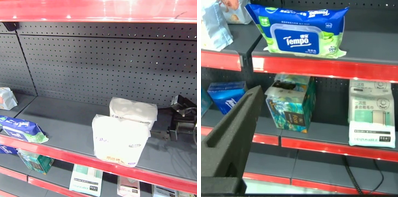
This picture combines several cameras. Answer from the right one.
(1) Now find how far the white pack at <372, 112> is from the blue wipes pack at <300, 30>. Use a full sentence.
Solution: Measured point to point, the blue wipes pack at <300, 30> and the white pack at <372, 112> are 437 mm apart.
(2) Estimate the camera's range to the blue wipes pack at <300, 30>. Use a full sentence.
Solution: The camera sees the blue wipes pack at <300, 30> at a depth of 354 mm.
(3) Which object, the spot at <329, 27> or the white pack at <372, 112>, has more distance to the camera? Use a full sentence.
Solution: Between the spot at <329, 27> and the white pack at <372, 112>, the object deeper in the scene is the white pack at <372, 112>.
